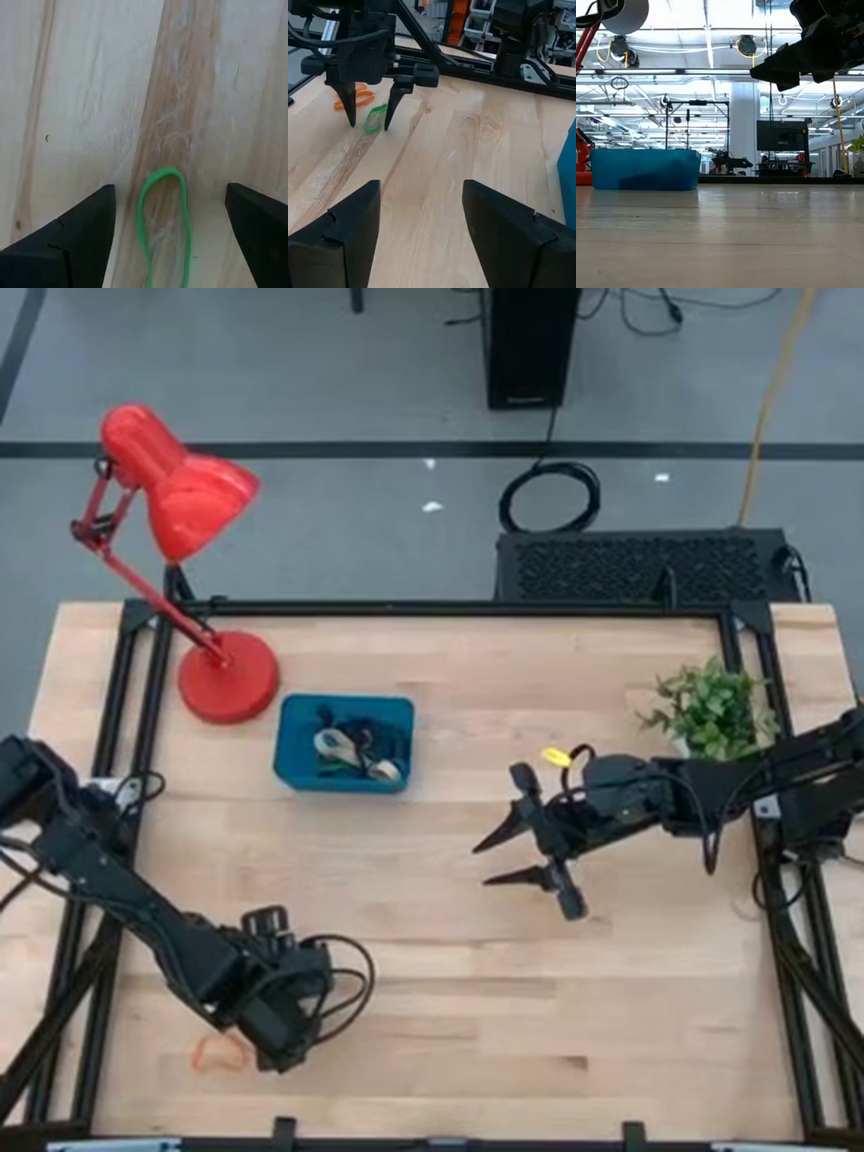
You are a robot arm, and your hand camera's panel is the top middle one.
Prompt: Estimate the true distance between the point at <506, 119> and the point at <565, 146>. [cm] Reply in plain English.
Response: Around 11.8 centimeters, point to point.

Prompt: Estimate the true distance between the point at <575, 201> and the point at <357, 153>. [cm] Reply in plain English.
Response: Around 25.6 centimeters, point to point.

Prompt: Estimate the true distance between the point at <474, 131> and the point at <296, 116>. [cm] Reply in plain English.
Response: Around 27.9 centimeters, point to point.

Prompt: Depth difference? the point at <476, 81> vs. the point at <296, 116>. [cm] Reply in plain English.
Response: It's 17.3 centimeters farther away.

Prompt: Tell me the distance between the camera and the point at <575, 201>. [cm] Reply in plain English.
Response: The camera is 29.1 centimeters from the point at <575, 201>.

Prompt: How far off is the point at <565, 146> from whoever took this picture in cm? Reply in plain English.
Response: 35.6 centimeters or so.

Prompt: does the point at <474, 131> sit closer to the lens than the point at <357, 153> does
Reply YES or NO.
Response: NO

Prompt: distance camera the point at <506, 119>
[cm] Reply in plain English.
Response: About 45.6 centimeters.

